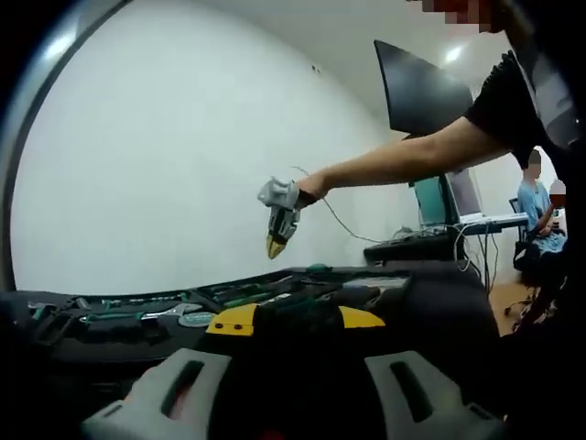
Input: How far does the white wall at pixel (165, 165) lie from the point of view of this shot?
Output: Around 516 millimetres.
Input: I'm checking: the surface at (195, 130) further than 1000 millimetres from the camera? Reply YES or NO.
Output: NO
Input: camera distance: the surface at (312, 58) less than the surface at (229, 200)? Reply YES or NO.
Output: NO
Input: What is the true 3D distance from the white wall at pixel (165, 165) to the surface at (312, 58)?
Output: I get 1667 millimetres.
